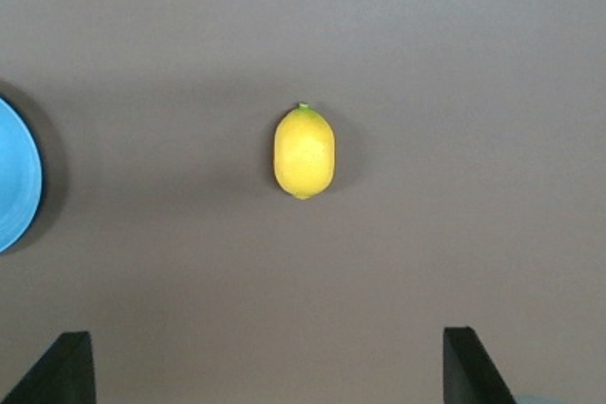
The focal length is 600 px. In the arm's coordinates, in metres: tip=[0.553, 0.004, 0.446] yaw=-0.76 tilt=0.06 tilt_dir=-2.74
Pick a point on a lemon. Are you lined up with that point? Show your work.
Lemon: at (303, 134)
Going straight down, the gripper lands at: (304, 106)
Offset right in the picture ≈ -0.001 m
Offset up in the picture ≈ -0.021 m
Picture right, in the arm's axes = (cos(yaw), sin(yaw)) = (cos(-0.76), sin(-0.76)) = (0.725, -0.689)
Picture up, in the arm's axes = (-sin(yaw), cos(yaw)) = (0.689, 0.725)
Move = offset right × picture right + offset up × picture up = -0.001 × (0.725, -0.689) + (-0.021) × (0.689, 0.725) = (-0.015, -0.015) m
Target = tip + move = (0.553, 0.004) + (-0.015, -0.015) = (0.538, -0.011) m
Length of the move = √((-0.015)² + (-0.015)²) = 0.021 m
Lined up (within 0.02 m)? 0.021 ≥ 0.02, so no
